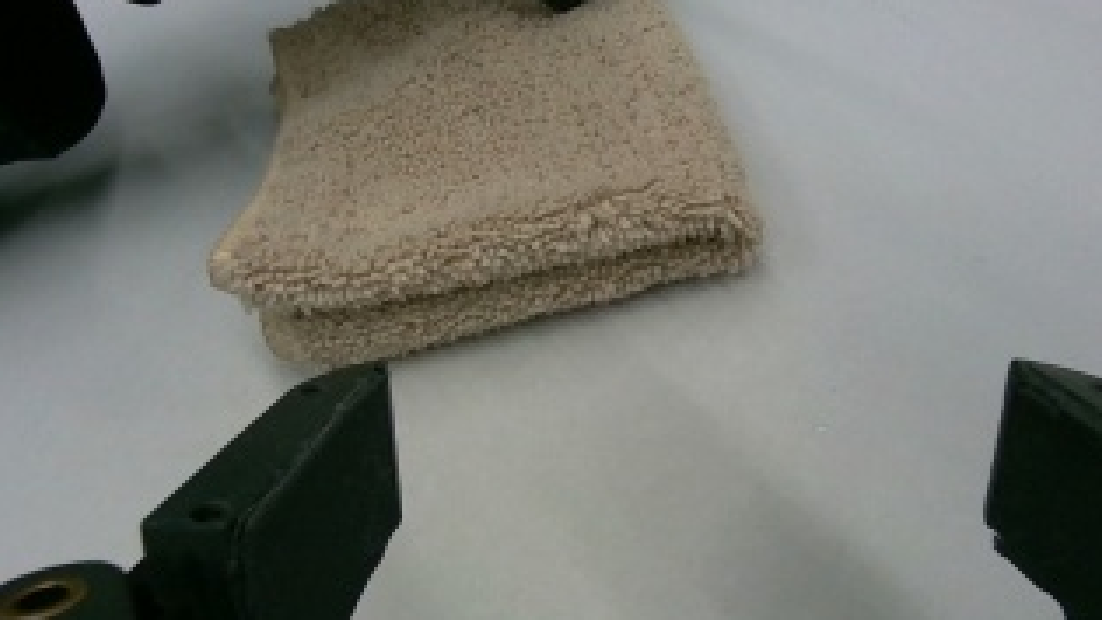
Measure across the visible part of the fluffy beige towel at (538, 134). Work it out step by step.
Actual size ≈ 12.2 cm
Endpoints: (245, 208), (710, 91)
Apparent size = √((710 − 245)² + (208 − 91)²) = 479 px
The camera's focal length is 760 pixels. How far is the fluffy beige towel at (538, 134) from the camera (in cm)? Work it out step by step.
Depth = focal length × actual size ÷ apparent size = 760 × 12.2 ÷ 479 = 19.4 cm
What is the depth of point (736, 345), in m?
0.178
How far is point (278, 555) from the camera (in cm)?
7.0
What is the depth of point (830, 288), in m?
0.183
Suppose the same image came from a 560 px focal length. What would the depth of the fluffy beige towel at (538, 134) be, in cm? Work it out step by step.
Depth = focal length × actual size ÷ apparent size = 560 × 12.2 ÷ 479 = 14.3 cm
